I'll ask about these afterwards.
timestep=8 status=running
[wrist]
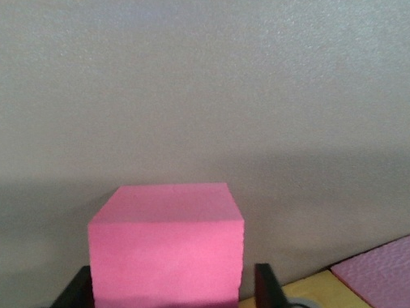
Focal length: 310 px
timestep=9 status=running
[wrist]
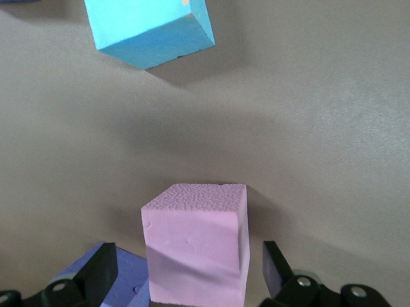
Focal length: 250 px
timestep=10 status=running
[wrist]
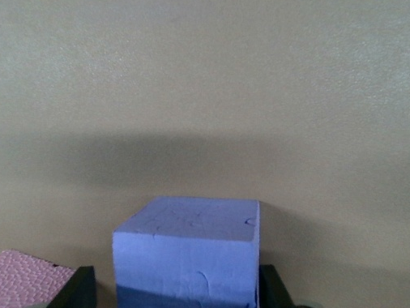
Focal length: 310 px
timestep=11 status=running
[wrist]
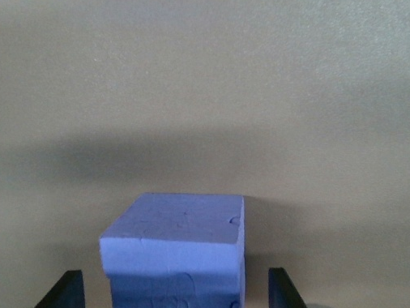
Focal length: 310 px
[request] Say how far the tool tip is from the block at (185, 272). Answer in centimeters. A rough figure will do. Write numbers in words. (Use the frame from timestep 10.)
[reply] four centimetres
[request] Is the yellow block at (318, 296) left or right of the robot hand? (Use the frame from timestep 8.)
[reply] right
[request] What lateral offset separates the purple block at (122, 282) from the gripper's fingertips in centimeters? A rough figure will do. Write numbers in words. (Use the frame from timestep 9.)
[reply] five centimetres to the left
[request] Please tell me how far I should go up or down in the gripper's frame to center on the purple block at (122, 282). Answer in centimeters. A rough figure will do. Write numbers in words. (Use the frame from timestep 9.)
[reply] four centimetres down
